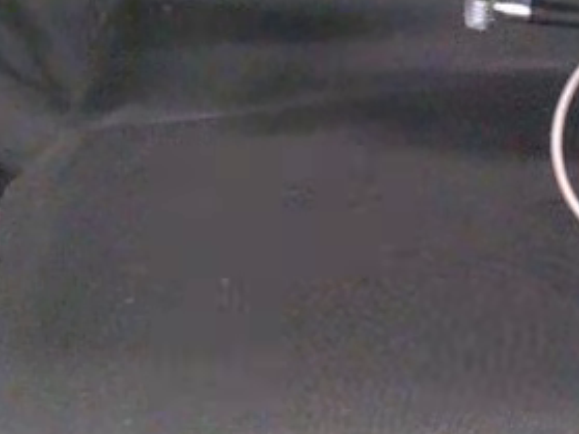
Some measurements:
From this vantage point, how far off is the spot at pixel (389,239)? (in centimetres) Looks like 29.2 cm.
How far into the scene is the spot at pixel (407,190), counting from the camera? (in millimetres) Looks like 312 mm.
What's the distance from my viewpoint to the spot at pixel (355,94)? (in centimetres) Close to 36.5 cm.
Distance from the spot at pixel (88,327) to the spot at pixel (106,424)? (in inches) The distance is about 1.6 in.
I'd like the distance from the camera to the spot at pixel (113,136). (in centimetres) Estimated at 35.8 cm.
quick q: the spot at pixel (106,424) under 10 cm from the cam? no
